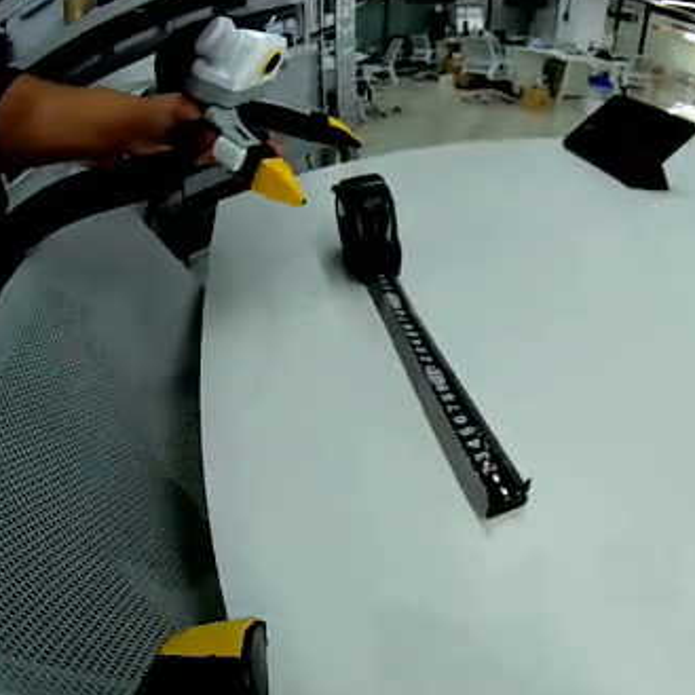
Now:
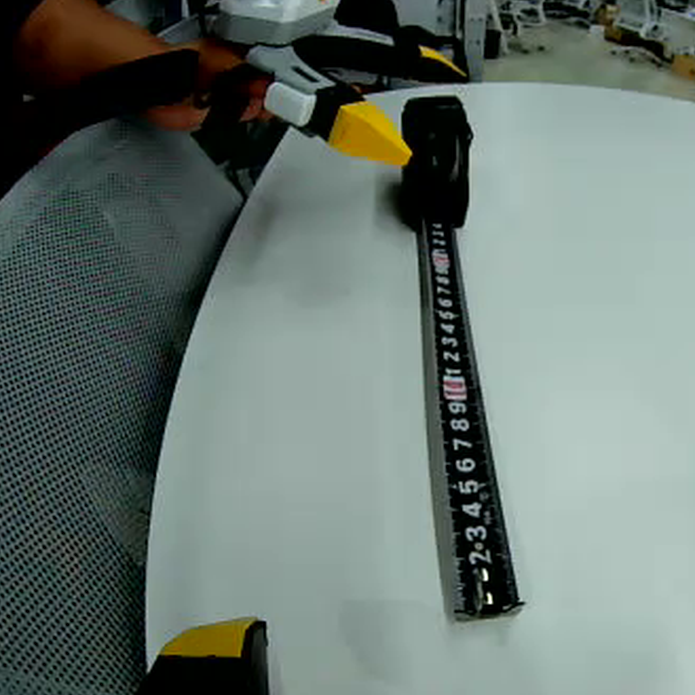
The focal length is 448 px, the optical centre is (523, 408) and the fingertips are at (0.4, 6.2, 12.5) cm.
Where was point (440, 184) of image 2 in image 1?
[377, 245]
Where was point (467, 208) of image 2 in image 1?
[401, 260]
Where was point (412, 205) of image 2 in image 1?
[358, 266]
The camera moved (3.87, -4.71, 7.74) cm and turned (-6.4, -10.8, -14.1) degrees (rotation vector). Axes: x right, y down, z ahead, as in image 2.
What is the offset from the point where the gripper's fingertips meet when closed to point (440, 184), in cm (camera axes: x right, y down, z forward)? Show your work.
In image 1: (377, 245)
Lens distortion: noticeable, but triangulation still works here
Corrected for the turn = (377, 245) rotated by (6.4, 10.8, 14.1) degrees = (510, 171)
Shift in x = 510 − 440 = 70 px
Pixels from centre = 510 − 523 = -13 px
Depth = (focal length × move right − pixels from centre × move ahead) / shift = (448 × 3.87 − (-13) × 7.74) / 70 = (1733.76 − (-100.62)) / 70 = 1834.38 / 70 = 26.2 cm
Right of the camera ≈ -5.4 cm
Down from the camera ≈ -14.6 cm
From the fingertips = (right, down, depth) − fingertips = (-5.4, -14.6, 26.2) − (0.4, 6.2, 12.5) = (-5.8, -20.8, 13.7) cm
Would the fingertips close on that exact spot? no
